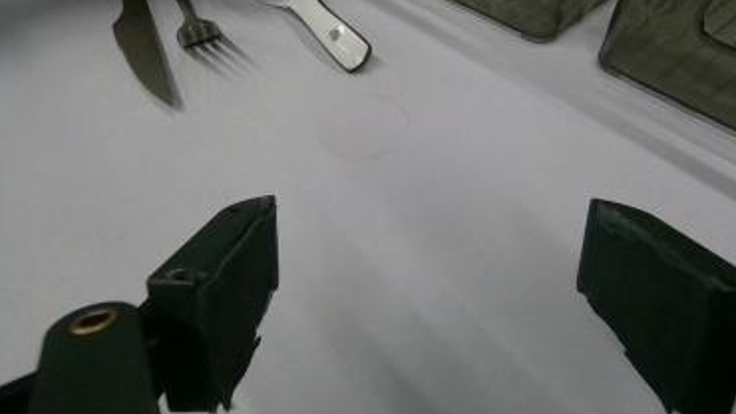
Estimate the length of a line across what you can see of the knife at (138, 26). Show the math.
True size: about 2.2 cm
Endpoints: (117, 34), (153, 22)
Size in pixels = sqrt((153 - 117)^2 + (34 - 22)^2) = 38 px
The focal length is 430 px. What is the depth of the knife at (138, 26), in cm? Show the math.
Depth = focal length * true size / size in pixels = 430 * 2.2 / 38 = 24.9 cm
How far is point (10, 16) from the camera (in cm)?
27.6
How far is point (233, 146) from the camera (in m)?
0.188
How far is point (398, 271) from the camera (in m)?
0.145
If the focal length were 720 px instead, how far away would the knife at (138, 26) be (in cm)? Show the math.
Depth = focal length * true size / size in pixels = 720 * 2.2 / 38 = 41.7 cm
